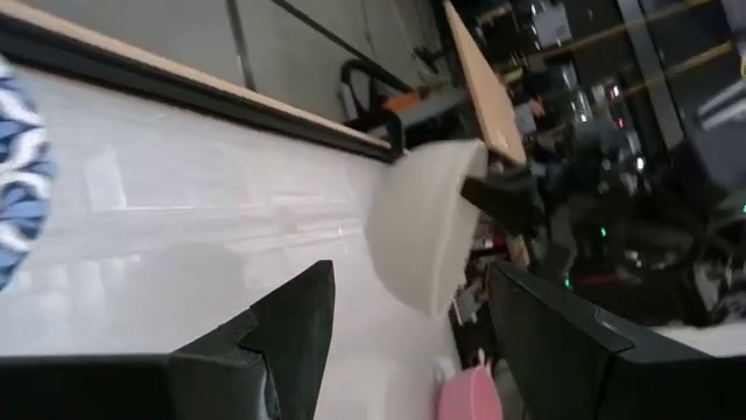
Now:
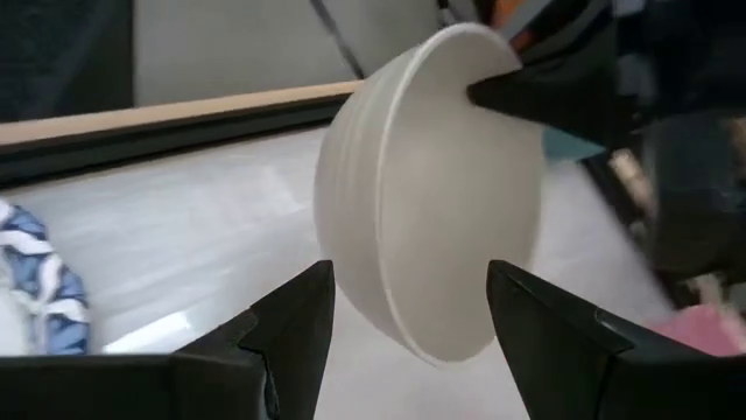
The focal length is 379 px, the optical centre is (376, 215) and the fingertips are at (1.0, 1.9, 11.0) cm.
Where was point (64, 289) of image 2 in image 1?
[38, 165]
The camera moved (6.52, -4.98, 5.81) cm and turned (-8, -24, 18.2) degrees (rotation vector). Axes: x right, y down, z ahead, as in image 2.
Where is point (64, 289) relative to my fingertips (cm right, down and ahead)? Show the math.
Match in image 1: (38, 165)
Lens distortion: small
Without the rotation = (38, 165) rotated by (8, 24, -18.2) degrees = (245, 192)
Parallax in x = 245 - 64 = 181 px
Pixels from centre = 245 - 376 = -131 px
Depth = (focal length * move right - pixels from centre * move ahead) / parallax = (379 * 6.52 - (-131) * 5.81) / 181 = (2471.08 - (-761.11)) / 181 = 3232.19 / 181 = 17.9 cm
Right of the camera ≈ -15.0 cm
Down from the camera ≈ 3.5 cm
Offset = (right, down, depth) - fingertips = (-15.0, 3.5, 17.9) - (1.0, 1.9, 11.0) = (-16.0, 1.6, 6.9) cm
Is that point where the fingertips would close? no
